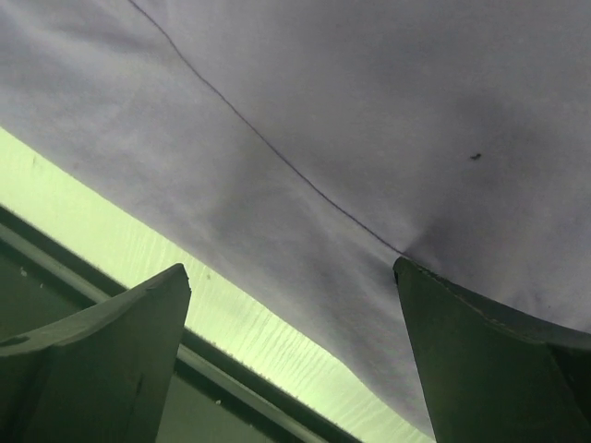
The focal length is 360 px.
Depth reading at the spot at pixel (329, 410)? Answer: 19.5 centimetres
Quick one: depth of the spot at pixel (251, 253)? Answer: 16.5 centimetres
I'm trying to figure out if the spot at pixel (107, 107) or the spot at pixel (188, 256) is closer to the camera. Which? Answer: The spot at pixel (107, 107)
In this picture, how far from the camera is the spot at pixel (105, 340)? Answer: 8.4 centimetres
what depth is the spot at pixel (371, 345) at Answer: 16.4 centimetres
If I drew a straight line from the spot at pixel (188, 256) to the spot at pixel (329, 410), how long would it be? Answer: 11.3 centimetres
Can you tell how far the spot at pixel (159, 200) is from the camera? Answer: 16.7 centimetres
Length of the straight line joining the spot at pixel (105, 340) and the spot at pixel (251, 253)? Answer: 8.6 centimetres
